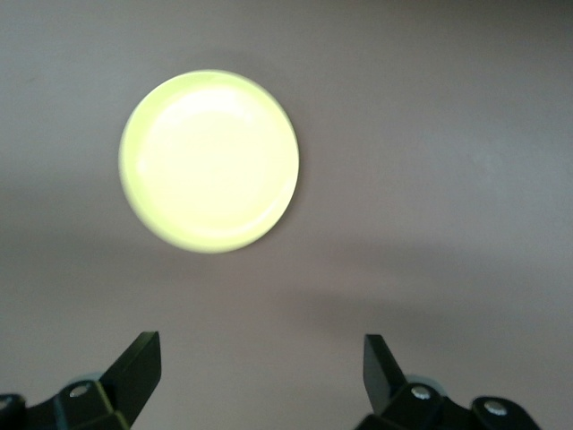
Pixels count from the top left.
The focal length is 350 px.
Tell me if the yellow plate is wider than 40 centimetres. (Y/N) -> N
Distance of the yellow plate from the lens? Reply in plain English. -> I'd estimate 36.8 centimetres.
